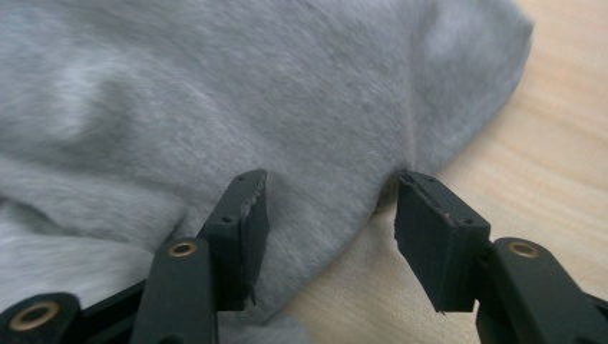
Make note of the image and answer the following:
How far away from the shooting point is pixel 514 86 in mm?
128

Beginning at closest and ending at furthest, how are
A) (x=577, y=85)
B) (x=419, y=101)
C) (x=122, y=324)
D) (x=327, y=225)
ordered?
(x=122, y=324)
(x=327, y=225)
(x=419, y=101)
(x=577, y=85)

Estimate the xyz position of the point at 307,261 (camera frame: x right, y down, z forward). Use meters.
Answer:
(0.001, 0.028, 0.096)

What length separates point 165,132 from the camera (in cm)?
11.7

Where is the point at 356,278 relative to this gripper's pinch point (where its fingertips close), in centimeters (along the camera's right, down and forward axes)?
(1.2, 3.5, 0.8)

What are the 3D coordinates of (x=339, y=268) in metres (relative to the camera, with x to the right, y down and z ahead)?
(0.014, 0.038, 0.121)

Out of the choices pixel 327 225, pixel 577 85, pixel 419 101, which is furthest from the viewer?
pixel 577 85

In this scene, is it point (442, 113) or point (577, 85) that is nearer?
point (442, 113)

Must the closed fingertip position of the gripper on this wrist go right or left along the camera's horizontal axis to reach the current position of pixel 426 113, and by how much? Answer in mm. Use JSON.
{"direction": "right", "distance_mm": 39}

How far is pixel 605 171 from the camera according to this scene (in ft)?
0.425

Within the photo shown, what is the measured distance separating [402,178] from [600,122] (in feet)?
0.369

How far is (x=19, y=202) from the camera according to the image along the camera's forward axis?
0.359ft

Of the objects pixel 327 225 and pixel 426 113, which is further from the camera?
pixel 426 113

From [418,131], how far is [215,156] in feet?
0.248

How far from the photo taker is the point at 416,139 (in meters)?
0.115

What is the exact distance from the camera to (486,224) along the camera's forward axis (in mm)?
68

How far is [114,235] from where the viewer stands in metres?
0.101

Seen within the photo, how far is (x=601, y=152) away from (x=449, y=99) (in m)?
0.074

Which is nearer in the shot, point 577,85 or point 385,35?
point 385,35

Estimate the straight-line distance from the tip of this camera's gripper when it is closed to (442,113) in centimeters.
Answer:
5.4

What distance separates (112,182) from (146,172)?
14 mm

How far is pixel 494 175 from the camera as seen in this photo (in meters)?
0.131

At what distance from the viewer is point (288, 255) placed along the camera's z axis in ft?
0.317

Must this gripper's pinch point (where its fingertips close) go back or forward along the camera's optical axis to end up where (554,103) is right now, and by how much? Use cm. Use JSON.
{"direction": "forward", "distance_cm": 3.0}

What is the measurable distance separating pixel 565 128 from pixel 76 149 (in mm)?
202

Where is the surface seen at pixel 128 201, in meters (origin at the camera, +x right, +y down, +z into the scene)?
(-0.060, 0.010, 0.107)

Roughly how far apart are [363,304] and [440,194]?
0.058 metres
